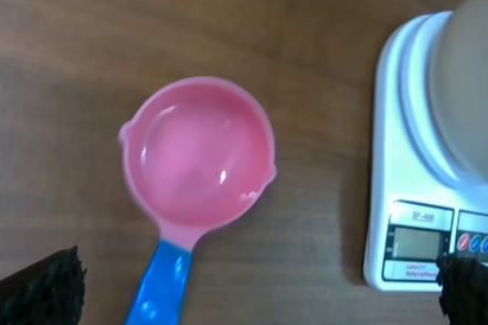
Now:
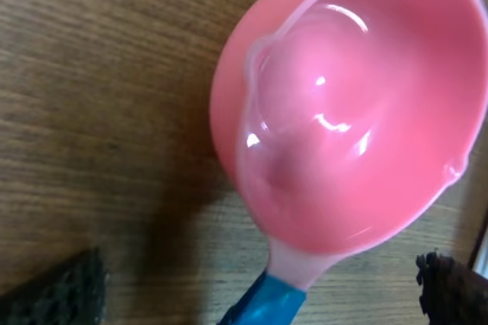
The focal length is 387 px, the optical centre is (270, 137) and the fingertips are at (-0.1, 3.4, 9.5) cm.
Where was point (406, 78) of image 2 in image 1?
[243, 138]
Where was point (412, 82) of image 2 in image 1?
[247, 139]
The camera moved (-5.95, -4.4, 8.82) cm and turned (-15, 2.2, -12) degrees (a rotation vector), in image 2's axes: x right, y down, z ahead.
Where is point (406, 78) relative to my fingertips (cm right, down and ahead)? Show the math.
In image 1: (243, 138)
Lens distortion: small
With the camera's turn undone = (243, 138) rotated by (15, -2.2, 12) degrees = (238, 27)
Parallax in x = 238 - 406 = -168 px
Pixels from centre = 238 - 270 = -32 px
Depth = (focal length × move right - pixels from centre × move ahead) / parallax = (387 × (-5.95) - (-32) × 8.82) / (-168) = (-2302.65 - (-282.24)) / (-168) = -2020.41 / (-168) = 12.0 cm
Right of the camera = (x - centre x) × depth / focal length = (406 - 270) × 12.0 / 387 = 4.2 cm
Down from the camera = (y - centre y) × depth / focal length = (78 - 137) × 12.0 / 387 = -1.8 cm
Offset = (right, down, depth) - fingertips = (4.2, -1.8, 12.0) - (-0.1, 3.4, 9.5) = (4.3, -5.2, 2.5) cm
Between the fingers? no
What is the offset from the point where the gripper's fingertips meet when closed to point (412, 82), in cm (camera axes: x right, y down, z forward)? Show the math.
In image 1: (247, 139)
Lens distortion: small
With the camera's turn undone = (247, 139) rotated by (15, -2.2, 12) degrees = (242, 29)
Parallax in x = 242 - 412 = -170 px
Pixels from centre = 242 - 270 = -28 px
Depth = (focal length × move right - pixels from centre × move ahead) / parallax = (387 × (-5.95) - (-28) × 8.82) / (-170) = (-2302.65 - (-246.96)) / (-170) = -2055.69 / (-170) = 12.1 cm
Right of the camera = (x - centre x) × depth / focal length = (412 - 270) × 12.1 / 387 = 4.4 cm
Down from the camera = (y - centre y) × depth / focal length = (82 - 137) × 12.1 / 387 = -1.7 cm
Offset = (right, down, depth) - fingertips = (4.4, -1.7, 12.1) - (-0.1, 3.4, 9.5) = (4.5, -5.1, 2.6) cm
Between the fingers? no
